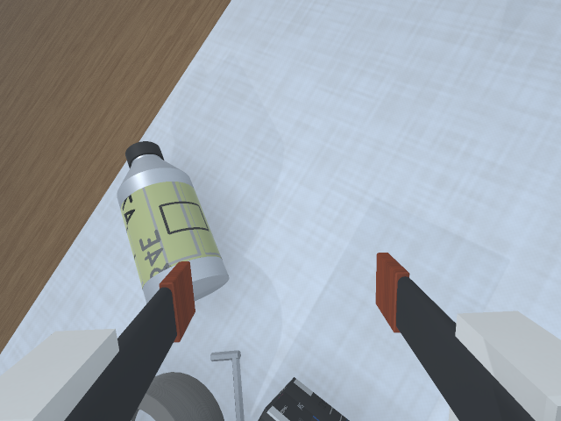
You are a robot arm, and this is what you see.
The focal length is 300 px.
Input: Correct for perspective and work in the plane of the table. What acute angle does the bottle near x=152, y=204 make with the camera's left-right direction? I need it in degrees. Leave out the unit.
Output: 64
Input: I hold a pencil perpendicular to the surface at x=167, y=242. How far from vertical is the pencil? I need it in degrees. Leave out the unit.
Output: 24
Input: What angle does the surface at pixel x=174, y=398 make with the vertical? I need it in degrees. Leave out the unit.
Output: 0
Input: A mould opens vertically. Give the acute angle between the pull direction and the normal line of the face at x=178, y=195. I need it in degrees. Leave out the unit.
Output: 59
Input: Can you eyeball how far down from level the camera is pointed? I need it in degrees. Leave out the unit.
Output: 67
